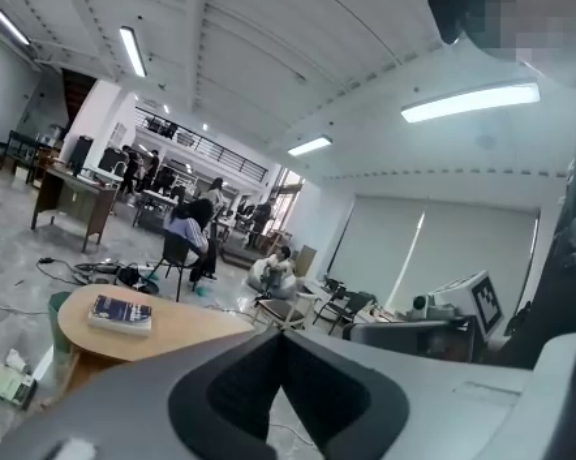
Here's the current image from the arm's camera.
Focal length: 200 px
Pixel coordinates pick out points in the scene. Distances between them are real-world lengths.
[request] Let me check the distance from the spot at (190,213) to the spot at (173,133).
[reply] around 474 cm
[request] Let me check the distance from the spot at (325,252) to the spot at (356,280).
[reply] around 105 cm
[request] Let me check the distance from the spot at (112,347) to the spot at (278,306).
[reply] around 142 cm
[request] Tell me the distance from the viewpoint to the spot at (190,213).
[reply] around 175 cm
[request] Tell me if the spot at (278,306) is farther away than the spot at (356,280).
[reply] no
